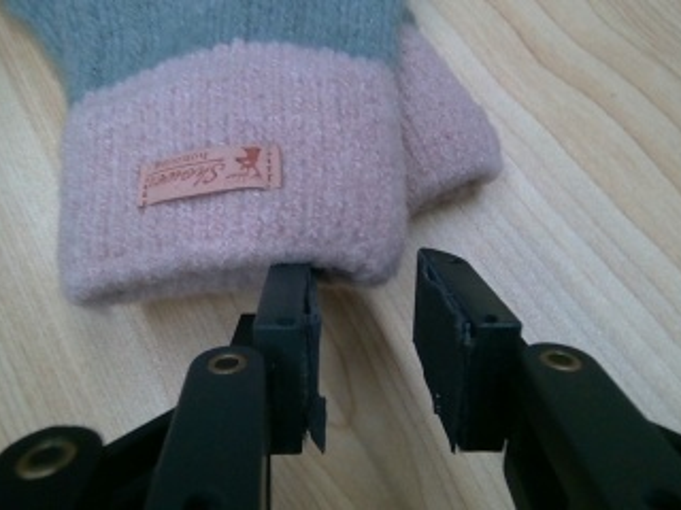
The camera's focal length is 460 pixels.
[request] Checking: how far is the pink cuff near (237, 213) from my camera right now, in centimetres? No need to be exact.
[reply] 10 centimetres
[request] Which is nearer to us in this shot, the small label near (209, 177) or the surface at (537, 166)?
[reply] the small label near (209, 177)
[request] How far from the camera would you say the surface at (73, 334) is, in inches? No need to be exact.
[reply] 5 inches
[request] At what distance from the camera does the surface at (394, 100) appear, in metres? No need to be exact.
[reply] 0.12 metres
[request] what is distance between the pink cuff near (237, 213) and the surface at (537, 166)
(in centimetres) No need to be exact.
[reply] 9 centimetres
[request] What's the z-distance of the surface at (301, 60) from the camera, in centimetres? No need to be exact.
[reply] 12 centimetres
